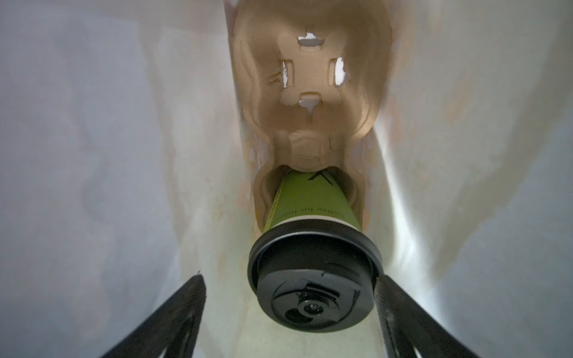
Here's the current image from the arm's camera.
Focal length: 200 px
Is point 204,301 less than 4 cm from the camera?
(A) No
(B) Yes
(A)
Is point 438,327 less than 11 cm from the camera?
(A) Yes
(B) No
(A)
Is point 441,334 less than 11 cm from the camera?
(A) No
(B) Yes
(B)
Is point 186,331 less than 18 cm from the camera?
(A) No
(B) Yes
(B)
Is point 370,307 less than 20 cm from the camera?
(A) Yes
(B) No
(A)
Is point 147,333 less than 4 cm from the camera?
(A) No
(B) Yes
(A)
